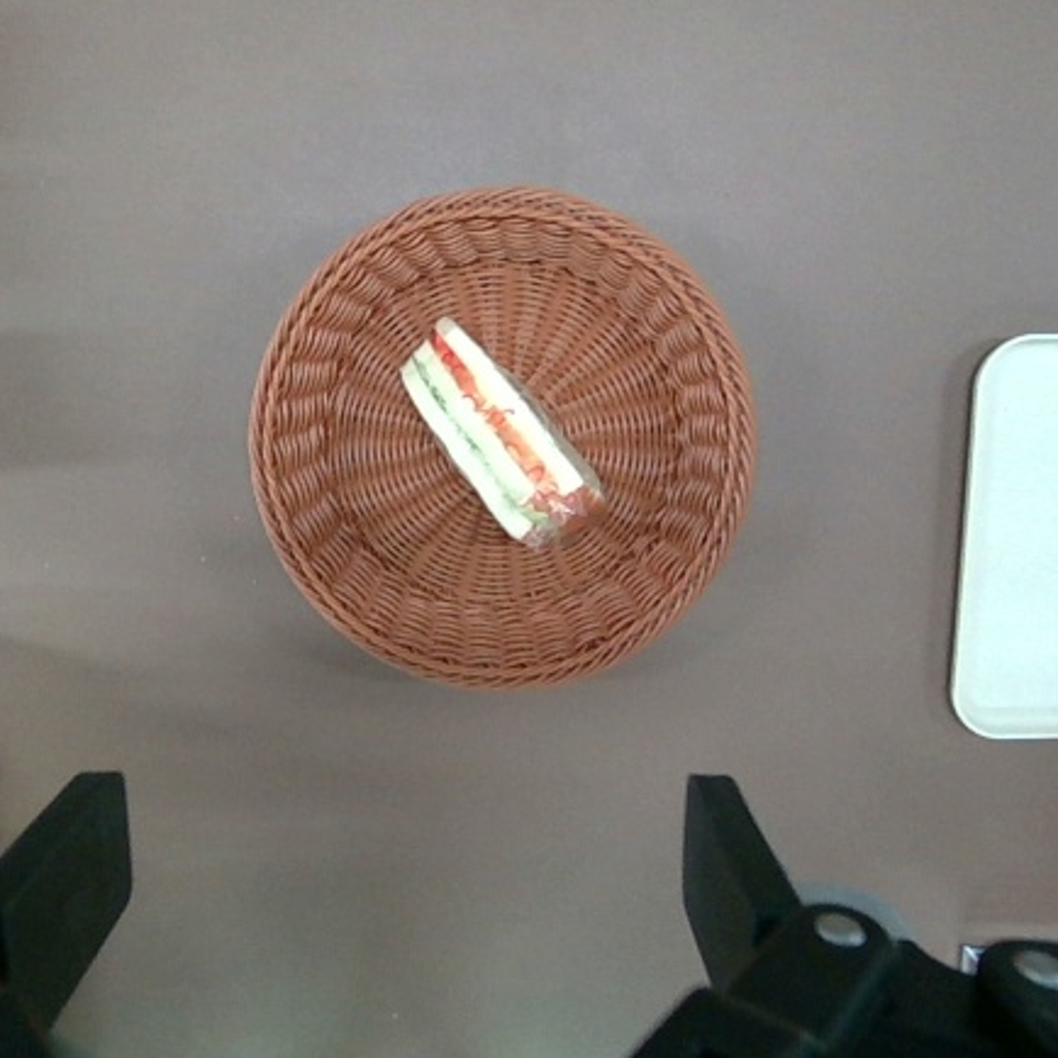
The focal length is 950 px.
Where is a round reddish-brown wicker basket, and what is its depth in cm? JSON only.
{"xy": [344, 544], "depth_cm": 59.6}
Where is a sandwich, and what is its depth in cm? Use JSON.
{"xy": [496, 437], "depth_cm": 50.4}
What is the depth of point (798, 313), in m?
0.591
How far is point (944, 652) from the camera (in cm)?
62.7
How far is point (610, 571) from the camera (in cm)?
59.8
